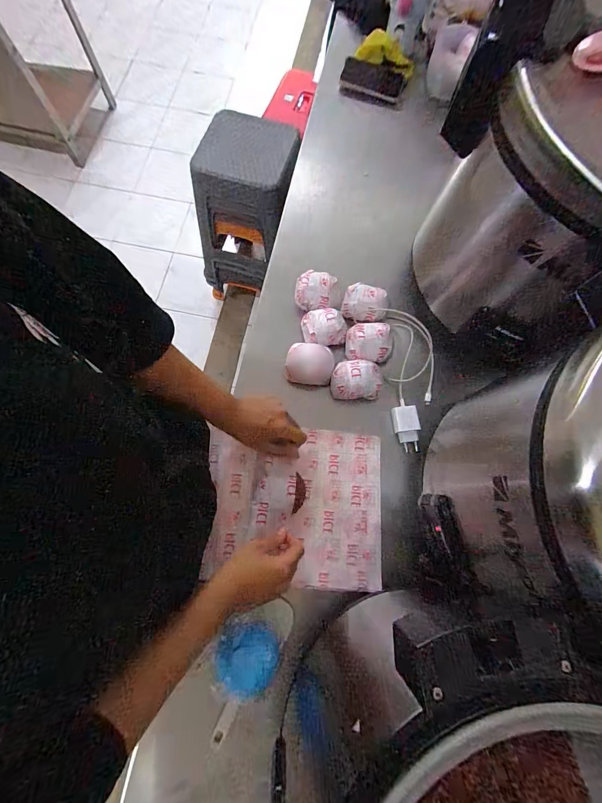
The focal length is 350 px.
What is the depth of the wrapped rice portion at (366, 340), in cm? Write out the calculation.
Edge pixels: (344, 343), (392, 343)
Actual size ≈ 8.7 cm
Size in the image = 392 − 344 = 48 px
Depth = focal length × actual size / size in the image = 350 × 8.7 / 48 = 63.4 cm
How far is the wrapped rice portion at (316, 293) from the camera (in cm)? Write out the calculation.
Edge pixels: (294, 291), (336, 291)
Actual size ≈ 7.8 cm
Size in the image = 336 − 294 = 42 px
Depth = focal length × actual size / size in the image = 350 × 7.8 / 42 = 65.0 cm
